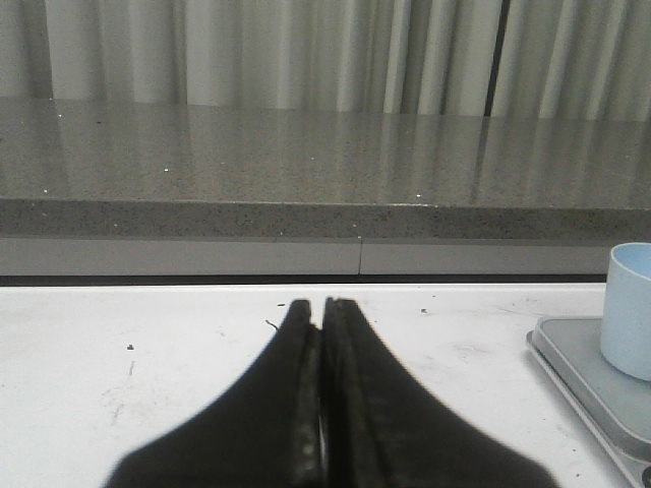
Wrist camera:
Question: Guess how far the surface at [400, 275] is from the lens.
Answer: Approx. 57.6 cm.

Question: What is the distance between the surface at [400, 275] and the surface at [569, 109], measured point to point?
Answer: Approx. 86.1 cm.

Question: Any idea how far the surface at [450, 225] is from the surface at [360, 302]?
Answer: Approx. 12.9 cm.

Question: what depth is the surface at [536, 266] at
Answer: Approx. 58.8 cm.

